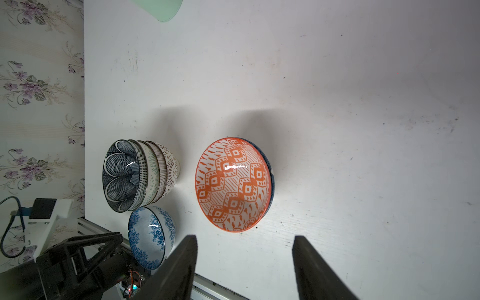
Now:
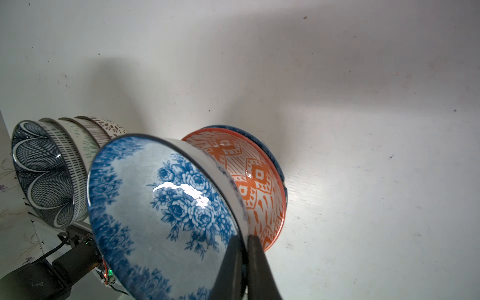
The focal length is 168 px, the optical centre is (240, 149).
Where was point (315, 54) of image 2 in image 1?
[291, 97]
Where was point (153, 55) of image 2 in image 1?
[194, 104]
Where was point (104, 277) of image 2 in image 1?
[127, 293]
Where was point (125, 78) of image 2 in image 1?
[174, 119]
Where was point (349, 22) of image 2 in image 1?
[309, 78]
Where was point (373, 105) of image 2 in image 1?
[332, 124]
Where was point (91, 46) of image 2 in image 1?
[156, 102]
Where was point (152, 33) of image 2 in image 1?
[195, 92]
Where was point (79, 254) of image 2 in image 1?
[114, 264]
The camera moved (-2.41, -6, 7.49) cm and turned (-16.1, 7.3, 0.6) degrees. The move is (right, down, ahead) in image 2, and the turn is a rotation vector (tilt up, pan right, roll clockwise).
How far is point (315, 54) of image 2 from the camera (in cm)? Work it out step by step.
Same point in image 1: (291, 97)
Lens distortion: small, but non-square pixels can throw off triangulation
Depth by eye ≈ 15.6 cm
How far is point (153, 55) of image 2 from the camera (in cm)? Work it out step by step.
Same point in image 1: (194, 104)
Lens distortion: small, but non-square pixels can throw off triangulation
Depth by eye ≈ 21.4 cm
